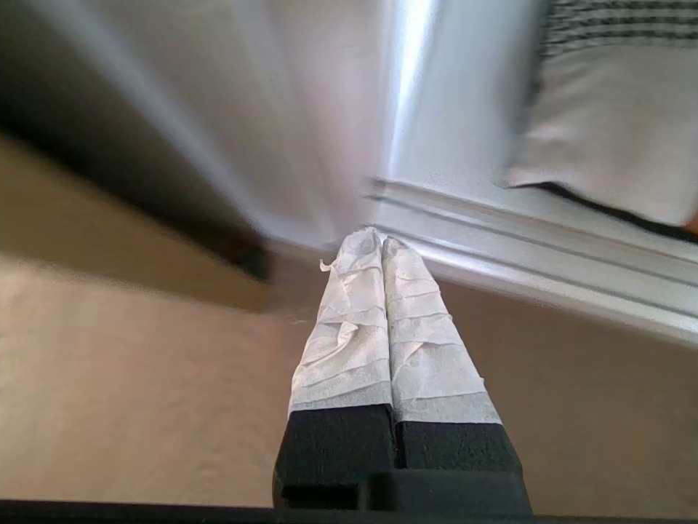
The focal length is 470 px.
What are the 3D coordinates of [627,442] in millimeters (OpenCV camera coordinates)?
(408, 266, 702)

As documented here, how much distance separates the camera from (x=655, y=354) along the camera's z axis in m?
0.722

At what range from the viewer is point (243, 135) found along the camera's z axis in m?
0.327

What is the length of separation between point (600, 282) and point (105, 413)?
748 millimetres

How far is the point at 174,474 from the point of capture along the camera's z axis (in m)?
0.689

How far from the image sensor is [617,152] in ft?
1.780

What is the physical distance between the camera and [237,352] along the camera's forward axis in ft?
2.357

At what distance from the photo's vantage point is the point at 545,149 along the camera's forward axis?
551mm

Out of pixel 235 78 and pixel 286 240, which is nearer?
pixel 235 78

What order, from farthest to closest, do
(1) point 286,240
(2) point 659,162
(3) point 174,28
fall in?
(1) point 286,240 > (2) point 659,162 > (3) point 174,28

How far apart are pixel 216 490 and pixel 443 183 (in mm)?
558

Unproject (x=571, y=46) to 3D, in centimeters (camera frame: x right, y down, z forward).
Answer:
(27.4, -26.4, 59.3)

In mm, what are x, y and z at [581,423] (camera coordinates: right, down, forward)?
(343, 239, 706)

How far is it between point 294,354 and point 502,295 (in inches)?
13.05

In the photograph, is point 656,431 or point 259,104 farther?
point 656,431

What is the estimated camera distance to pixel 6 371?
0.710 meters

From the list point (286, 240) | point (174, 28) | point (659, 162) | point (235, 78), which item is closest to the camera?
point (174, 28)

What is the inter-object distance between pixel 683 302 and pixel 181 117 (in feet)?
2.253

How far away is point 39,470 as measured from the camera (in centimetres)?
68.7

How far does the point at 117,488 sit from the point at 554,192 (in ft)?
2.431

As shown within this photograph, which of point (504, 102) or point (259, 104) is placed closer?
point (259, 104)

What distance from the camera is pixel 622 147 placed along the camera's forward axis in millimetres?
543

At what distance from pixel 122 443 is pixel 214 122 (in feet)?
1.939
